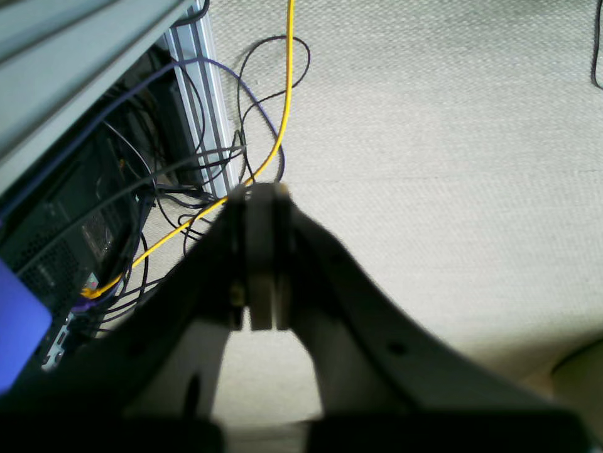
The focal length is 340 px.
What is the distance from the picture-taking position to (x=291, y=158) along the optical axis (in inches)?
27.38

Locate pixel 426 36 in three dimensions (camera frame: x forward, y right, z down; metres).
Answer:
(0.571, 0.197, -0.304)

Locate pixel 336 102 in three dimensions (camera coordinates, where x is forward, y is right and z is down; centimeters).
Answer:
(63.1, 6.2, -22.3)

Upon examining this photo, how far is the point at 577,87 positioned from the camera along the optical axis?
63.2 centimetres

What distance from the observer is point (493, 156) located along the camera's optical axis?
70.8 centimetres

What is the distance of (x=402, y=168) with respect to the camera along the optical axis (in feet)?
2.347

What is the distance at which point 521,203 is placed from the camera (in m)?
0.777

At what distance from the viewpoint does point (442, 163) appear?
712 mm

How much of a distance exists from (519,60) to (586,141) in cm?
22.8

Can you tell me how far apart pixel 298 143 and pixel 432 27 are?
0.933 ft

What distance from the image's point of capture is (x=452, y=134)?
677 mm

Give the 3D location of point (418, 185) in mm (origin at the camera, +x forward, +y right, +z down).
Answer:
(742, 239, -86)

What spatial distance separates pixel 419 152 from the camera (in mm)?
697

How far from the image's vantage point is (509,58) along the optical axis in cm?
59.7
